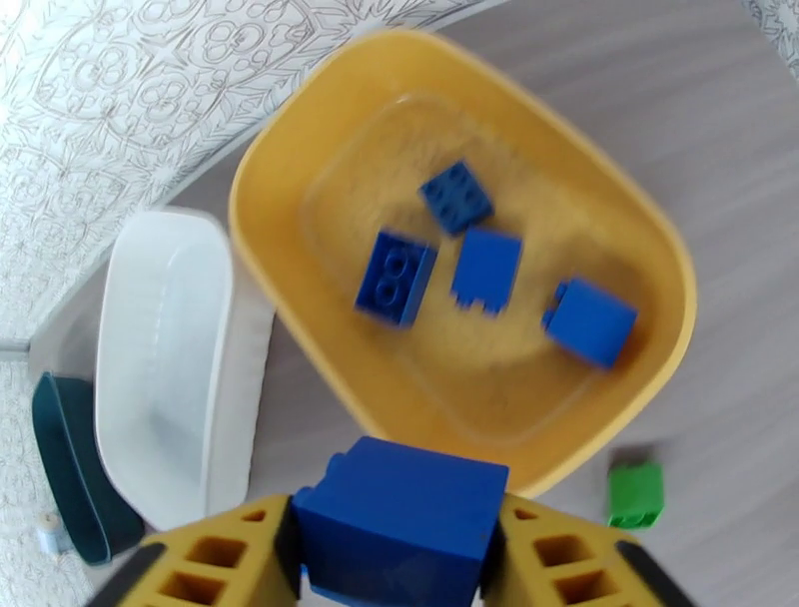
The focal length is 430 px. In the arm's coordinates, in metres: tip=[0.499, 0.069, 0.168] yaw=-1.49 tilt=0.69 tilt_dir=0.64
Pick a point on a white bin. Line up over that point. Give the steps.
White bin: pixel (161, 301)
Where the gripper would land: (406, 517)
Offset right in the image ≈ -0.297 m
Offset up in the image ≈ 0.079 m
Image right, in the arm's axes = (cos(yaw), sin(yaw)) = (cos(-1.49), sin(-1.49)) = (0.081, -0.997)
Image up, in the arm's axes = (-sin(yaw), cos(yaw)) = (0.997, 0.081)
Move = offset right · image right + offset up · image up = -0.297 · (0.081, -0.997) + 0.079 · (0.997, 0.081) = (0.055, 0.303) m
Target = tip + move = (0.499, 0.069) + (0.055, 0.303) = (0.554, 0.372) m
Length of the move = √(0.055² + 0.303²) = 0.308 m
Lined up before the move (within 0.02 m)? 0.308 ≥ 0.02, so no
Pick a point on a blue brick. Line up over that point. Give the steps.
Blue brick: pixel (399, 535)
Where the gripper would land: (406, 517)
Offset right in the image ≈ 0.006 m
Offset up in the image ≈ 0.005 m, ignoring height (the point only appears below the landing spot because of the viewpoint)
Image right, in the arm's axes = (cos(yaw), sin(yaw)) = (cos(-1.49), sin(-1.49)) = (0.081, -0.997)
Image up, in the arm's axes = (-sin(yaw), cos(yaw)) = (0.997, 0.081)
Move = offset right · image right + offset up · image up = 0.006 · (0.081, -0.997) + 0.005 · (0.997, 0.081) = (0.005, -0.006) m
Target = tip + move = (0.499, 0.069) + (0.005, -0.006) = (0.504, 0.063) m
Length of the move = √(0.005² + (-0.006)²) = 0.008 m
Lined up before the move (within 0.02 m)? 0.008 < 0.02, so yes
